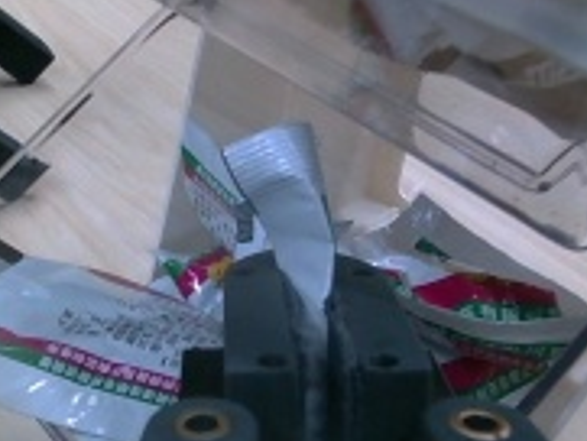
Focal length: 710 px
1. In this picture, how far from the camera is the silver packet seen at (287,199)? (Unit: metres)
About 0.120 metres.
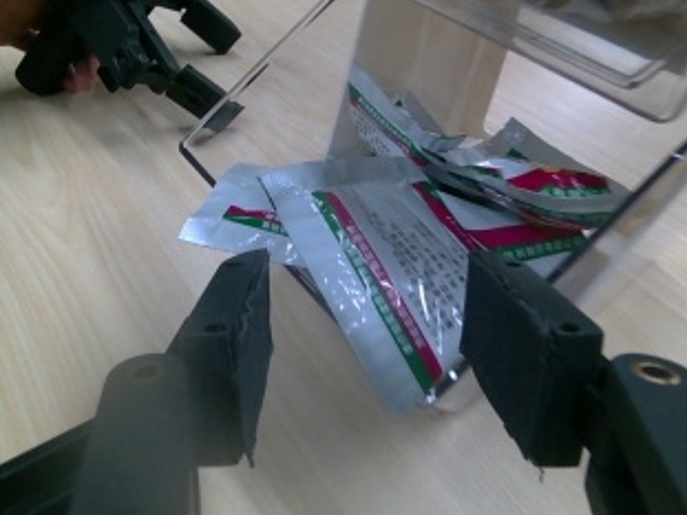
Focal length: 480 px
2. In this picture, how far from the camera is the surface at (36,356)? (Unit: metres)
About 0.203 metres.
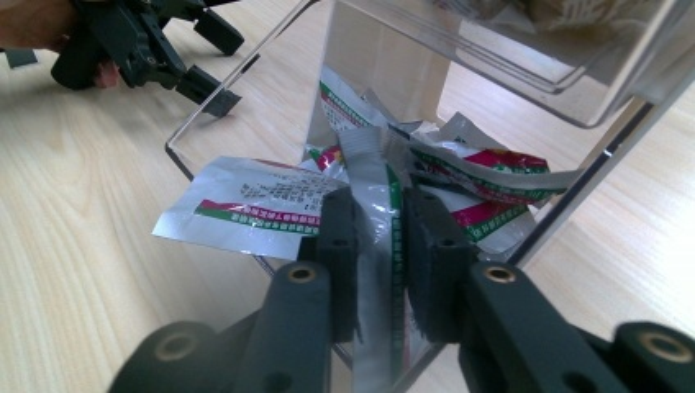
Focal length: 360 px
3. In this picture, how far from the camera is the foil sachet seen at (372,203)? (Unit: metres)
About 0.104 metres.
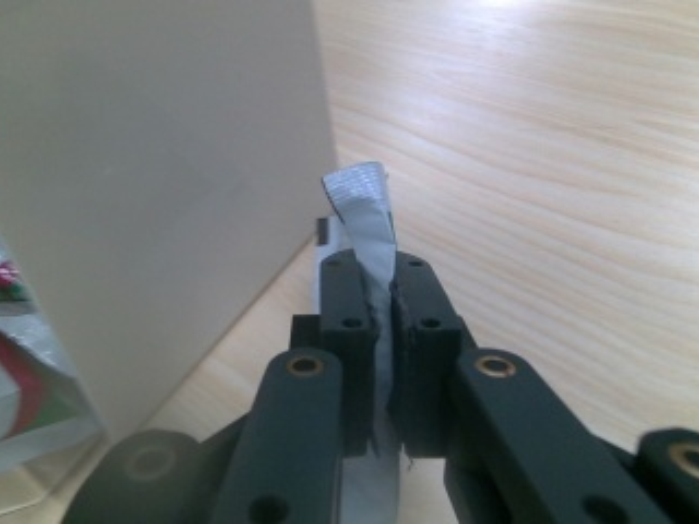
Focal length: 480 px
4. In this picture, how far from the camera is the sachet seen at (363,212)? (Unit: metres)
About 0.119 metres.
